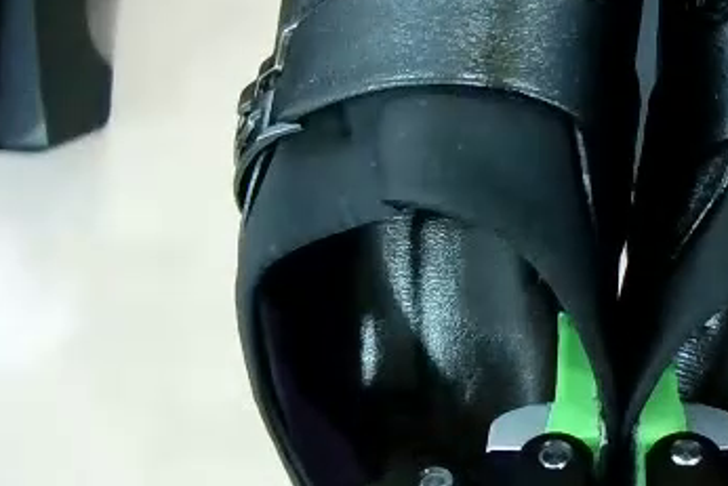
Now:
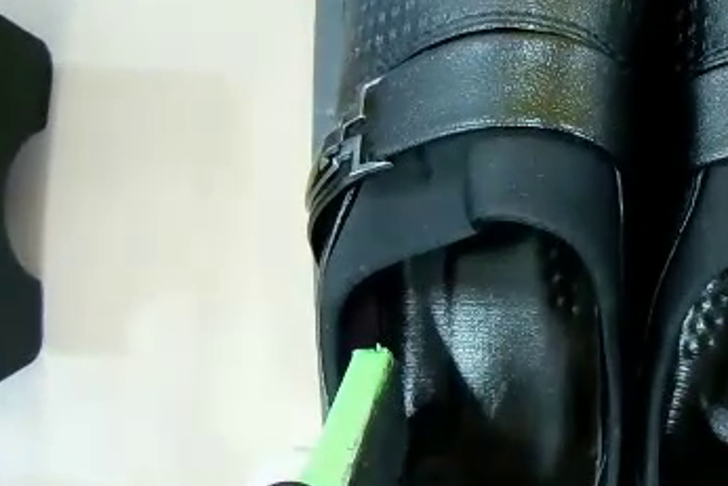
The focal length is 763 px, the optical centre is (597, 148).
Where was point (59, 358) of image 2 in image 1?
[123, 129]
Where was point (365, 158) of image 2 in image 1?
moved
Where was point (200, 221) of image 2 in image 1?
[245, 0]
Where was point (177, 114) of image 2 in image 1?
out of view
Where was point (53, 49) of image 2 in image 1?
out of view
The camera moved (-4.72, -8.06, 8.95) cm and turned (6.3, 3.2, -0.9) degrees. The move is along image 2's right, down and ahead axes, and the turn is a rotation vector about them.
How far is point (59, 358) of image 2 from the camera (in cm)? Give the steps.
In image 1: (123, 129)
Lens distortion: too large to triangulate
Depth by eye ≈ 31.8 cm
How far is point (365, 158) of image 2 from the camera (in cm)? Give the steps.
In image 1: it moved, so can't triangulate
Depth by eye ≈ 13.6 cm
